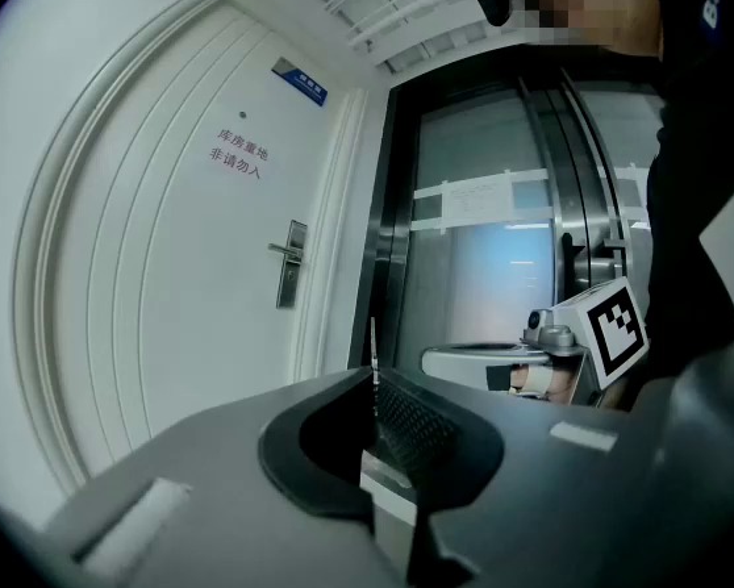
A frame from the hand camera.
Operator: Given the surface at <259, 140> and the surface at <440, 225>, return the one farther from the camera. Format: JSON
Robot: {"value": "surface at <440, 225>"}
Operator: Given the surface at <250, 197> and the surface at <263, 366>, return the one farther from the camera. Format: JSON
Robot: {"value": "surface at <263, 366>"}
Operator: Given the surface at <245, 140> and the surface at <549, 224>, return the one farther from the camera. Format: JSON
Robot: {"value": "surface at <549, 224>"}
Operator: Depth to the surface at <258, 247>, please. I need it in centimeters. Format: JSON
Robot: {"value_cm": 60.2}
Operator: Straight-line distance, the surface at <263, 366> to the surface at <258, 247> in centimeters? Format: JSON
Robot: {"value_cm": 41.2}
